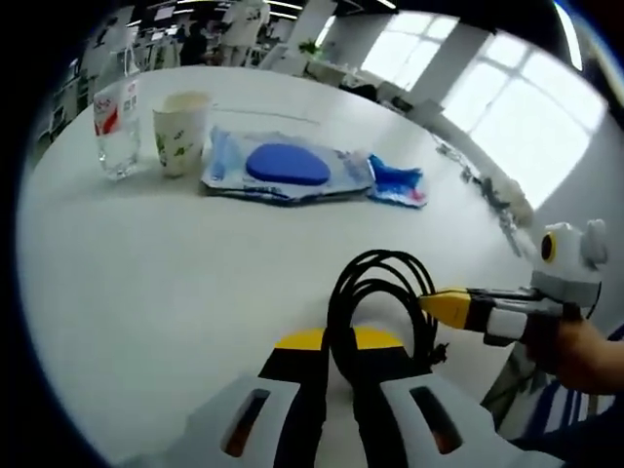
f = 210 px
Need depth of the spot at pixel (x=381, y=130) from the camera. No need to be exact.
approximately 23 inches
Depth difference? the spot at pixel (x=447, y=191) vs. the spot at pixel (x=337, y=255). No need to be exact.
approximately 11 inches
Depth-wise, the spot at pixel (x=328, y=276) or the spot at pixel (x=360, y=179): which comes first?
the spot at pixel (x=328, y=276)
